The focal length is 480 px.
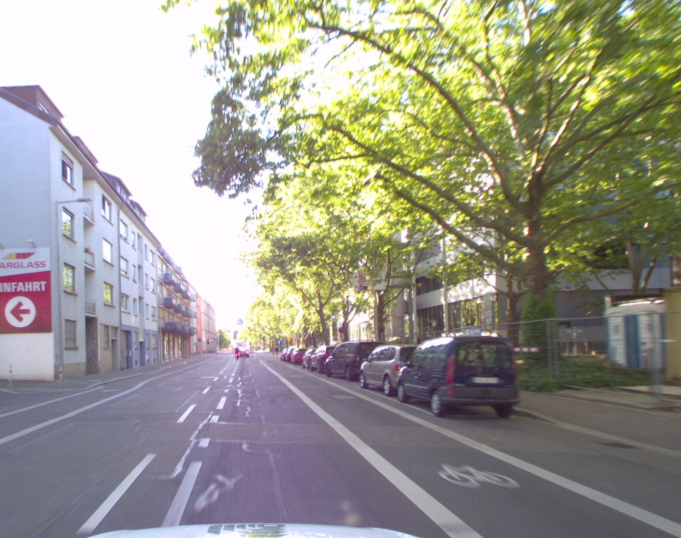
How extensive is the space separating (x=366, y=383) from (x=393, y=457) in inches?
449

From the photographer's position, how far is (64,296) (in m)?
21.8

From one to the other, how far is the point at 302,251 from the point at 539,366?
15.3 metres

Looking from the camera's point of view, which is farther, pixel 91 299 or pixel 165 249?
pixel 165 249

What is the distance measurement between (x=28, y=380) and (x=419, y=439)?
19892mm

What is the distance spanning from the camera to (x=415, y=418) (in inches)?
393

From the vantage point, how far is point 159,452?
6.19 m

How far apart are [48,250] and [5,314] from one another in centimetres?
364

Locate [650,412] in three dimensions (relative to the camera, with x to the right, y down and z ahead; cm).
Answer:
(599, 290, 1063)

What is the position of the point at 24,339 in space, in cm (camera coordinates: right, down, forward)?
(-1489, 309, 1973)

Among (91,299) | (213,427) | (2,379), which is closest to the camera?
(213,427)

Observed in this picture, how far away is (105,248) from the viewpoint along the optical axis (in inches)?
1167

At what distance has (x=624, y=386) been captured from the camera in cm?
1370

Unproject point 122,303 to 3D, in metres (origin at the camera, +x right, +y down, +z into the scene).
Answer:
(-16.65, 2.40, 33.88)

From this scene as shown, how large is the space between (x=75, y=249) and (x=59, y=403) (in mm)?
14130

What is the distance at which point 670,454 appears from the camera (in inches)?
294

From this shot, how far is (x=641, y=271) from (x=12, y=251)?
128ft

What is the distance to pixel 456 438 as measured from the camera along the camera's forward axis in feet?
25.8

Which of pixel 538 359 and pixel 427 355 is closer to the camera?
pixel 427 355

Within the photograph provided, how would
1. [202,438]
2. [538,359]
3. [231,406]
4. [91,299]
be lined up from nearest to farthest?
[202,438]
[231,406]
[538,359]
[91,299]

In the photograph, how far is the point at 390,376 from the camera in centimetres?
1510

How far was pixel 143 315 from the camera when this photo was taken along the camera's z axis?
40279 millimetres

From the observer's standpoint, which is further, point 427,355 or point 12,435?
point 427,355
